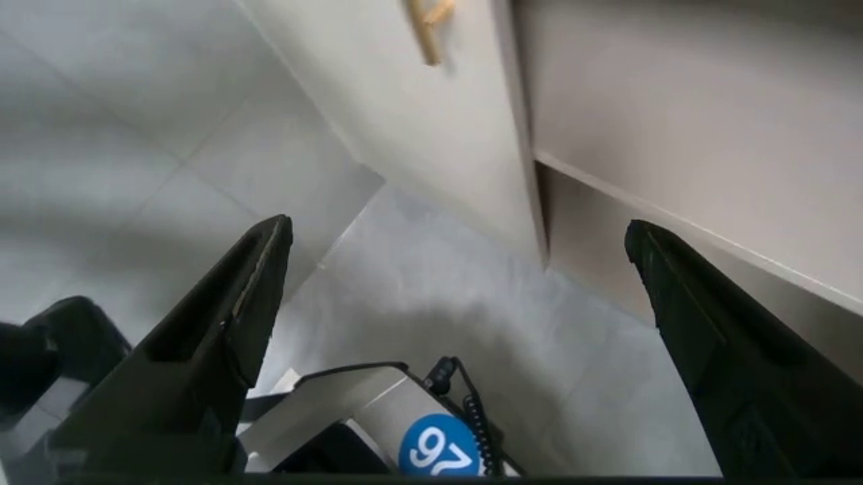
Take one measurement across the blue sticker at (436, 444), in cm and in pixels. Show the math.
Physical span ~ 9.1 cm
Edge pixels: (402, 444), (476, 445)
Span in the image = sqrt((476 - 402)**2 + (445 - 444)**2) = 74 px
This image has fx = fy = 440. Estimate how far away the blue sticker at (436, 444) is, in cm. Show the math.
Depth = focal length * physical span / span in the image = 440 * 9.1 / 74 = 54.1 cm
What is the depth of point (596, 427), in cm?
68.0
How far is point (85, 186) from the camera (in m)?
0.576
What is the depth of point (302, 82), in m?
0.689
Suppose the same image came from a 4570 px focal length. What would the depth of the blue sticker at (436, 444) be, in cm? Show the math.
Depth = focal length * physical span / span in the image = 4570 * 9.1 / 74 = 562.0 cm
